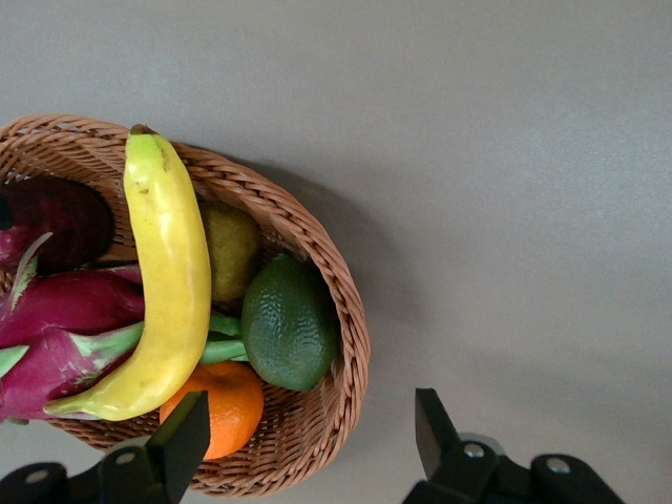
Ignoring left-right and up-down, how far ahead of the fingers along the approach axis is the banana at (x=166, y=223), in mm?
76 mm
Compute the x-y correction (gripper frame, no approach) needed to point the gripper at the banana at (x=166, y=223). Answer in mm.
left 87 mm, up 69 mm
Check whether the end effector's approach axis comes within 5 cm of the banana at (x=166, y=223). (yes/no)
no
